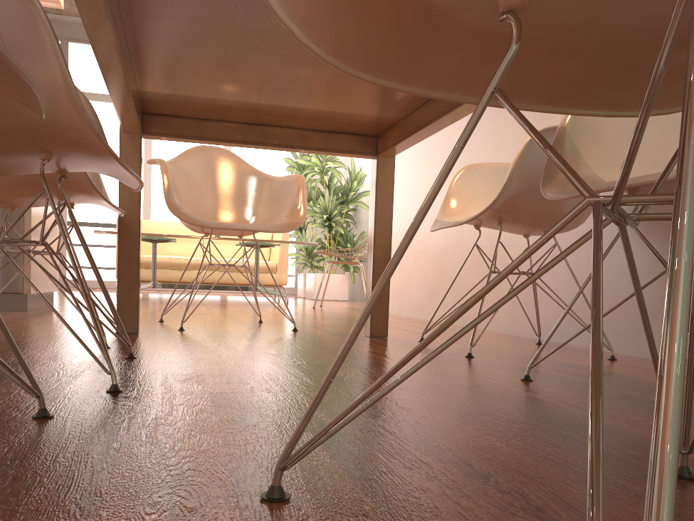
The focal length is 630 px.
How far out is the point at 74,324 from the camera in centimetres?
256

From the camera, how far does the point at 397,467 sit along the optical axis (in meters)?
0.71

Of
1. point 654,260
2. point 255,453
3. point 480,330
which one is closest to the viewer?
point 255,453

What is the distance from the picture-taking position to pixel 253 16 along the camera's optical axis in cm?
142

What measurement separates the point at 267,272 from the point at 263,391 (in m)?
5.68

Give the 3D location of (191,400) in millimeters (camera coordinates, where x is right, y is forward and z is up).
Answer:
(-267, 1061, -240)

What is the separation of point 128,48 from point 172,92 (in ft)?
1.23

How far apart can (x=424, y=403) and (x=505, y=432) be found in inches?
8.9

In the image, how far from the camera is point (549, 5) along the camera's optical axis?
50 cm

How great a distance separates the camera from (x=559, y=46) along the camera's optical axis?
1.98 ft

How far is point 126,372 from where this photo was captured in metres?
1.34

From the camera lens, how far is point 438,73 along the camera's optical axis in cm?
64

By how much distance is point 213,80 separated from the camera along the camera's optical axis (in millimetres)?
1883

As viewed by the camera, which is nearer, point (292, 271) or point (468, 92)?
point (468, 92)

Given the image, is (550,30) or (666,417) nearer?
(666,417)

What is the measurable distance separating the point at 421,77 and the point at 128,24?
1087 mm

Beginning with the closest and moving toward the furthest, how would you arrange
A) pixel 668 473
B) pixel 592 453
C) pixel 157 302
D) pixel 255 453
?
pixel 668 473 → pixel 592 453 → pixel 255 453 → pixel 157 302

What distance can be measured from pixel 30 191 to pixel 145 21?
0.66m

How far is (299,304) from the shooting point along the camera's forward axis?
18.4ft

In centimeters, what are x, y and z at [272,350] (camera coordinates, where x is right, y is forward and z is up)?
(-23, 188, -27)

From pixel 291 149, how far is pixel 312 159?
15.4ft

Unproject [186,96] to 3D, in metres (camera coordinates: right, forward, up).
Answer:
(-0.51, 2.05, 0.52)
